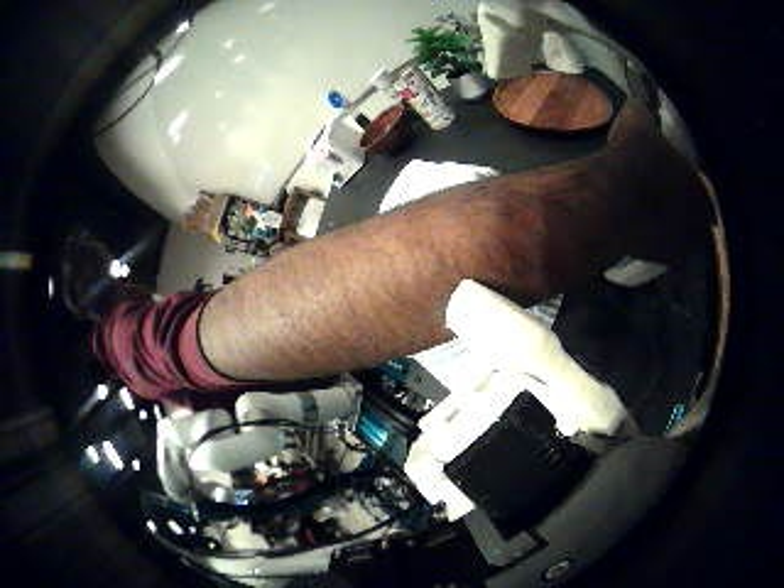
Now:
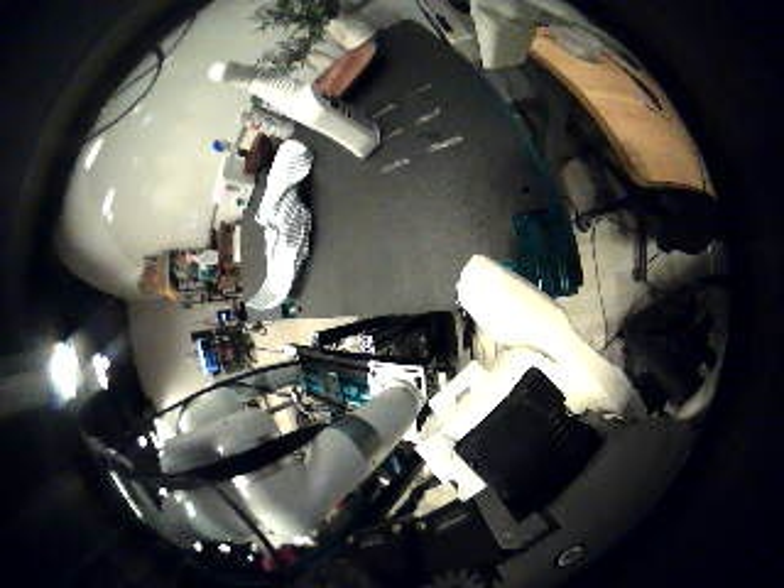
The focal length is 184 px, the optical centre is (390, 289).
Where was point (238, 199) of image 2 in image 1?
[337, 173]
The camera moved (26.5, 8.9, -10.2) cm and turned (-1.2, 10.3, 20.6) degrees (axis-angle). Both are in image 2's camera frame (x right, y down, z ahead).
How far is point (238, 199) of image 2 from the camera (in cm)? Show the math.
In image 1: (337, 173)
Lens distortion: too large to triangulate
Depth by eye ≈ 66.6 cm
